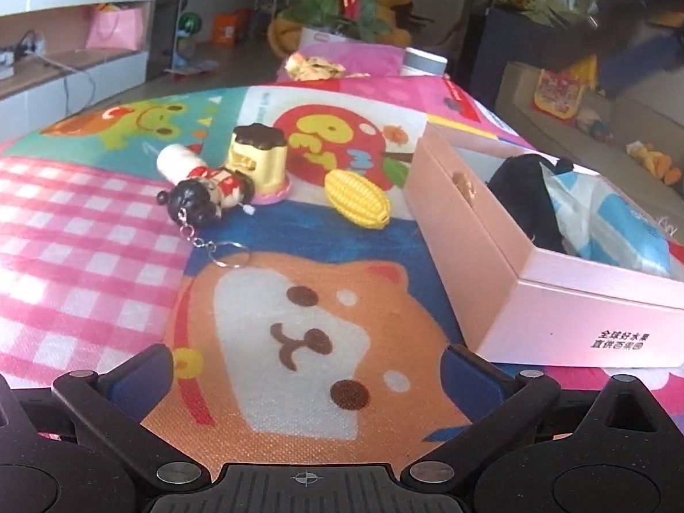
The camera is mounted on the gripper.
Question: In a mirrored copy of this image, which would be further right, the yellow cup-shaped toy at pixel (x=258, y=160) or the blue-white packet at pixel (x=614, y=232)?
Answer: the yellow cup-shaped toy

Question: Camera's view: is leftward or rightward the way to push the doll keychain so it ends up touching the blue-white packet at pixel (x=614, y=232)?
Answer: rightward

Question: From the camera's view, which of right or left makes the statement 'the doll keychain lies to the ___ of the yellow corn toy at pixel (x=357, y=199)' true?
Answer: left

